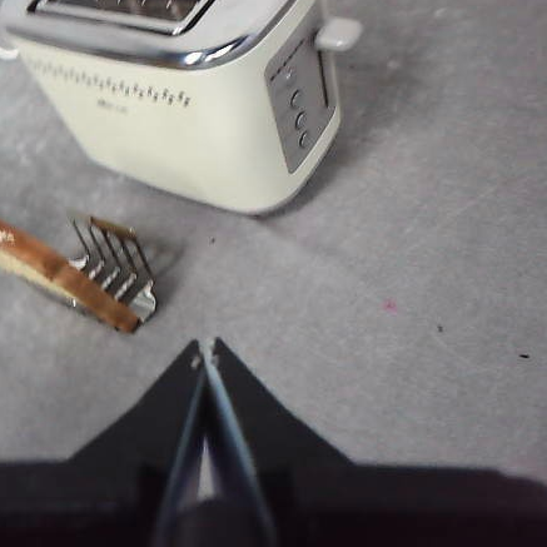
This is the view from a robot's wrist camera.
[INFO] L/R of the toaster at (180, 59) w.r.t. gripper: Left
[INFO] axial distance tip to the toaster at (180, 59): 27.2 cm
